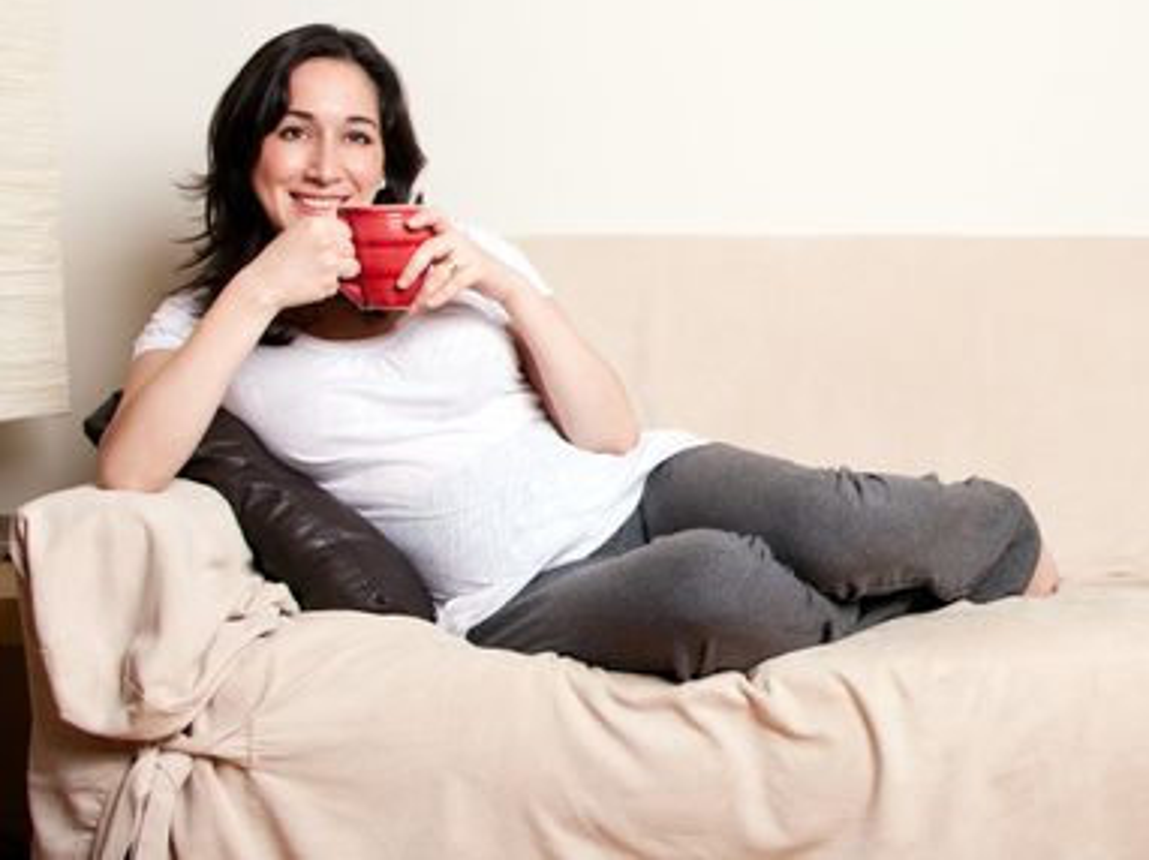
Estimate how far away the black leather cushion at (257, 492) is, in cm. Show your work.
Opposite edges: (114, 391), (401, 615)
True size ≈ 38.2 cm
Apparent size = √((401 - 114)² + (615 - 391)²) = 364 px
Focal length ≈ 1660 px
Distance from the camera = focal length · true size / apparent size = 1660 · 38.2 / 364 = 174.2 cm
